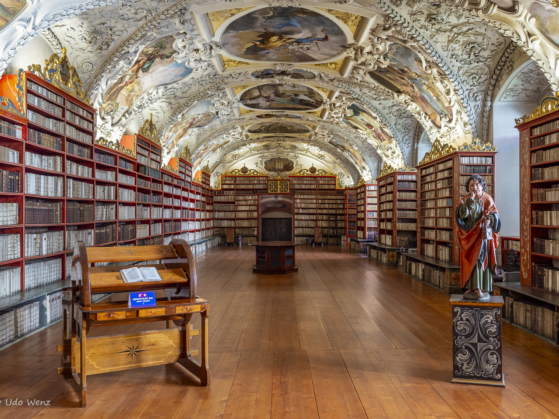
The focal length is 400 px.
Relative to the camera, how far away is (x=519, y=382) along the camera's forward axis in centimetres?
369

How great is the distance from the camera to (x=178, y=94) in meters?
11.5

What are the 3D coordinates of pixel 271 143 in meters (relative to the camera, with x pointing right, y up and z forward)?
(-0.41, 3.63, 21.83)

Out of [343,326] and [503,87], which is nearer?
[343,326]

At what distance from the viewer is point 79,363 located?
367 cm

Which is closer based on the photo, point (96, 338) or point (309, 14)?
point (96, 338)

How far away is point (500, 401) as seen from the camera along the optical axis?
3289mm

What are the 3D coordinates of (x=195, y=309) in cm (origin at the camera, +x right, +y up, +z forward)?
(-77, -91, 363)

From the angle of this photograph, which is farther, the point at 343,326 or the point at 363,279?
the point at 363,279

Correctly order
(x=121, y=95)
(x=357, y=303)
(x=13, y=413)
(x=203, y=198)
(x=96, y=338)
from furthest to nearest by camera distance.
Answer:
(x=203, y=198) > (x=121, y=95) > (x=357, y=303) > (x=96, y=338) > (x=13, y=413)

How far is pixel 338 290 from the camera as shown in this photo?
27.8 ft

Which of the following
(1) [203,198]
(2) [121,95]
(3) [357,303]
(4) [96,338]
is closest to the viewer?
(4) [96,338]

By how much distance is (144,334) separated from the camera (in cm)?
401

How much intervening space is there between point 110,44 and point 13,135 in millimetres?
2896

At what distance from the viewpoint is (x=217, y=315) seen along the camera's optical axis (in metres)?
6.29

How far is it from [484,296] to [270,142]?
60.2 ft

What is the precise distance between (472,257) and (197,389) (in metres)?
2.94

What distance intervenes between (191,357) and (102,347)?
35.6 inches

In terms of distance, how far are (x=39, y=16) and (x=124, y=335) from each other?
430 centimetres

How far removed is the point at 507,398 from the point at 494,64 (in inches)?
268

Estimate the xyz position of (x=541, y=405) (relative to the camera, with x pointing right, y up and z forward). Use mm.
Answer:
(2166, -1623, 3206)

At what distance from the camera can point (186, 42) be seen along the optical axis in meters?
8.52

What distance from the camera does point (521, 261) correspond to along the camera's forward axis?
630 centimetres
